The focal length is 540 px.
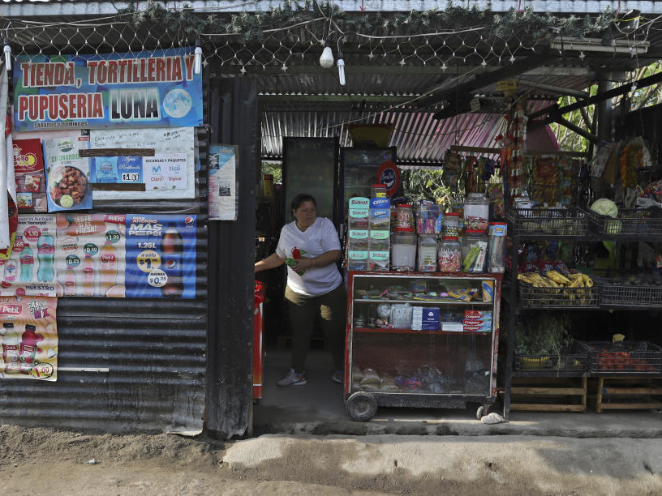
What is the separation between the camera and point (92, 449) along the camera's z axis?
4361mm

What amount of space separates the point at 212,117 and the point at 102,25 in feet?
3.20

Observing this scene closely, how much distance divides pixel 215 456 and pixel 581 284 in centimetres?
335

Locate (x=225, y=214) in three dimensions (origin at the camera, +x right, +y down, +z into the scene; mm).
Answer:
(-827, -266, 4320)

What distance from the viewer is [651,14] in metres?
3.82

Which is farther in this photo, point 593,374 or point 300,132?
point 300,132

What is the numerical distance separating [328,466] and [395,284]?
1.62 m

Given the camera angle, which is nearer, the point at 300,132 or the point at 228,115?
the point at 228,115

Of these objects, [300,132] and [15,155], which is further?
[300,132]

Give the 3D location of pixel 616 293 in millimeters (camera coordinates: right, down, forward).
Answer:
(2462, 395, 4568)

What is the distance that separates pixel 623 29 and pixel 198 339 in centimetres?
401

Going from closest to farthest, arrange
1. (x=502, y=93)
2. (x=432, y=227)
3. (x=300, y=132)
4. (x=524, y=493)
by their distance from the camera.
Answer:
(x=524, y=493) < (x=432, y=227) < (x=502, y=93) < (x=300, y=132)

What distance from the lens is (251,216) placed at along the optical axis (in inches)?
172

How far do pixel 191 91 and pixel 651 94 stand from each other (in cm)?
998

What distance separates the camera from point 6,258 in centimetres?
452

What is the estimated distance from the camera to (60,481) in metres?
3.96

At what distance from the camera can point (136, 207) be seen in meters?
4.38

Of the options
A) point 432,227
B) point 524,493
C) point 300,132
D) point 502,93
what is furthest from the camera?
point 300,132

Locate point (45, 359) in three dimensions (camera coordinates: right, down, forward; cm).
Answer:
(-233, 91, 454)

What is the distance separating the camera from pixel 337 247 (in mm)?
5271

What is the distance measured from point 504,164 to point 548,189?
847mm

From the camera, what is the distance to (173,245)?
14.3 feet

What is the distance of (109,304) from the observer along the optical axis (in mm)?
4470
